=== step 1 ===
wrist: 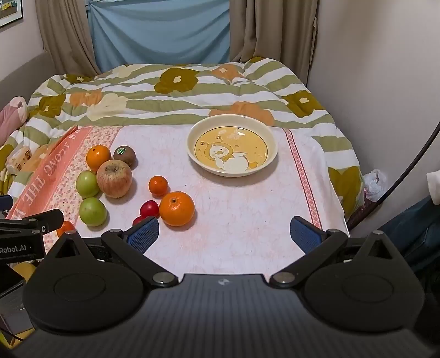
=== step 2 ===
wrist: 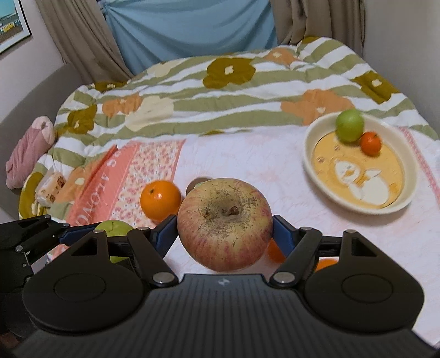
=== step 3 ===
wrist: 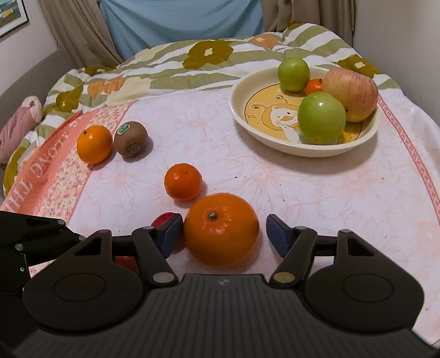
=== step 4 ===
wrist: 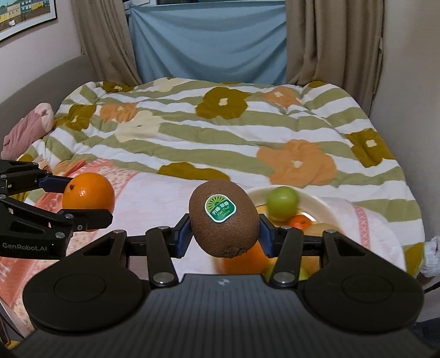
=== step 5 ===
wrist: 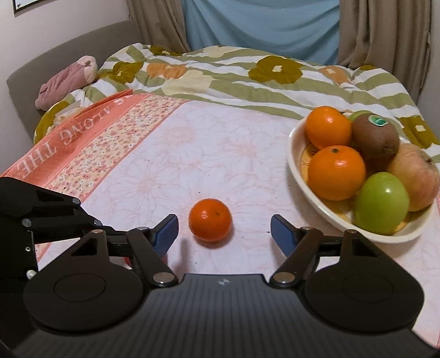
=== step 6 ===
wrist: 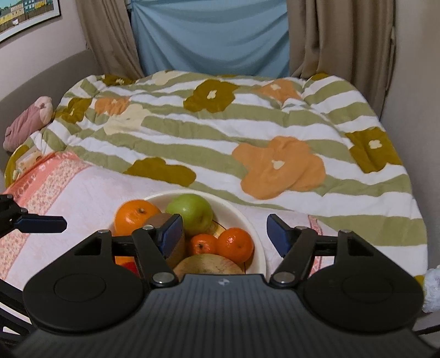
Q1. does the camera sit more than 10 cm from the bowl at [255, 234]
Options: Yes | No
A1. Yes

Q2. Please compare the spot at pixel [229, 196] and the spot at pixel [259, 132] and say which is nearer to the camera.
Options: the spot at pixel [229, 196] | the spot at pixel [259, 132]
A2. the spot at pixel [229, 196]

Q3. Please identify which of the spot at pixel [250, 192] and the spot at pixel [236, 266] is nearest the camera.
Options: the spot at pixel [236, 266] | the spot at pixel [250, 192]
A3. the spot at pixel [236, 266]

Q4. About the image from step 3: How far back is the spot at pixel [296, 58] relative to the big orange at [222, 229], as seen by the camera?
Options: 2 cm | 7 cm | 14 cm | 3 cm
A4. 14 cm

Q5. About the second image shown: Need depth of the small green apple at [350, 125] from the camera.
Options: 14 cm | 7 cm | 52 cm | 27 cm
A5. 27 cm

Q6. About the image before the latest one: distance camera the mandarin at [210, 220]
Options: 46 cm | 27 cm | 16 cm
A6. 16 cm

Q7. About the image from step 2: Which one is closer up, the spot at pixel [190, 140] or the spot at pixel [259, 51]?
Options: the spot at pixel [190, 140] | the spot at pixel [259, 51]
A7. the spot at pixel [190, 140]

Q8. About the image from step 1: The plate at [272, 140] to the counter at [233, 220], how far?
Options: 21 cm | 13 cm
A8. 21 cm

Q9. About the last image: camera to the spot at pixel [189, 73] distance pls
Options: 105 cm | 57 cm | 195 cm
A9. 105 cm

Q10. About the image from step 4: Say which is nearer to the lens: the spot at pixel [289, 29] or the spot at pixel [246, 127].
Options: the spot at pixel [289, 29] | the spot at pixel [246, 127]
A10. the spot at pixel [246, 127]

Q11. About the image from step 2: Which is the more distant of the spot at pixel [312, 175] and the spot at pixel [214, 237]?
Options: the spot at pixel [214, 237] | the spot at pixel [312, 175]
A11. the spot at pixel [312, 175]

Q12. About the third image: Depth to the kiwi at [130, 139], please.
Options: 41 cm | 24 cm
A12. 24 cm

